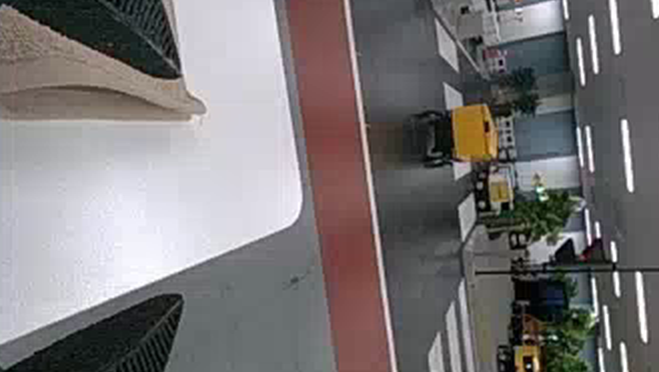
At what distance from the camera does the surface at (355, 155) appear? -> approximately 2.87 meters
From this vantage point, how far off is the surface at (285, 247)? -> approximately 1.96 meters
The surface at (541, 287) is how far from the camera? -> approximately 11.95 meters
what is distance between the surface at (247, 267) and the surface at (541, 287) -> approximately 12.32 meters
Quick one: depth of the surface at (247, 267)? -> approximately 1.69 meters
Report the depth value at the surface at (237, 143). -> approximately 0.40 meters
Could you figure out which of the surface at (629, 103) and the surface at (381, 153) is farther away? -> the surface at (629, 103)
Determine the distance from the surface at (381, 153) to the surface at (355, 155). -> approximately 0.58 meters
